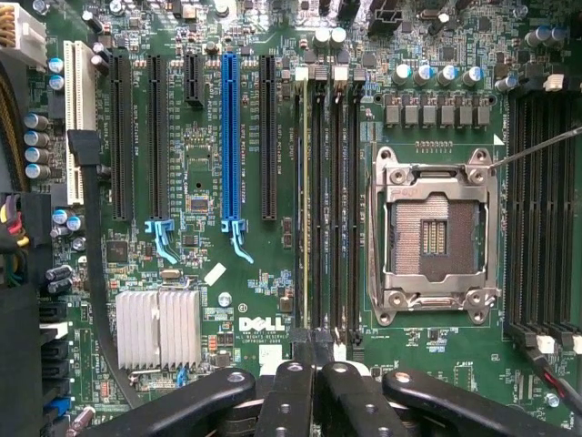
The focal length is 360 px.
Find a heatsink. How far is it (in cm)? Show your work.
Location: (158, 322)
Edges: (117, 330), (199, 328)
Apparent size = √((199 − 117)² + (330 − 328)²) = 82 px
Actual size ≈ 4.5 cm
Distance = focal length × actual size / apparent size = 360 × 4.5 / 82 = 19.8 cm
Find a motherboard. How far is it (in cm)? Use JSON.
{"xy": [300, 150], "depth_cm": 20.3}
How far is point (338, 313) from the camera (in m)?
0.205
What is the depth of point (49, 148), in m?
0.200
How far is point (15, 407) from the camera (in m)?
0.165
